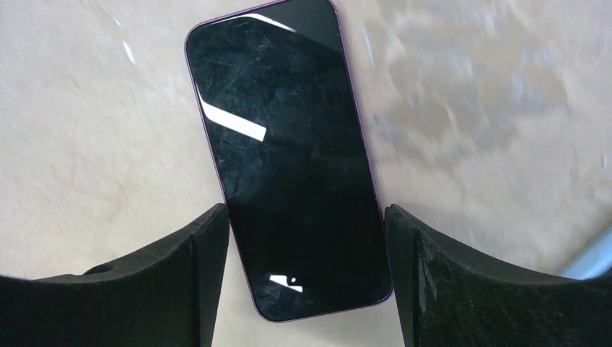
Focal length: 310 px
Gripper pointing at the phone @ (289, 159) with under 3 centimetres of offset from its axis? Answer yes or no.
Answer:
Yes
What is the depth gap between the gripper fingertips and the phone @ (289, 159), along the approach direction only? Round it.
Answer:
Approx. 0.02 metres
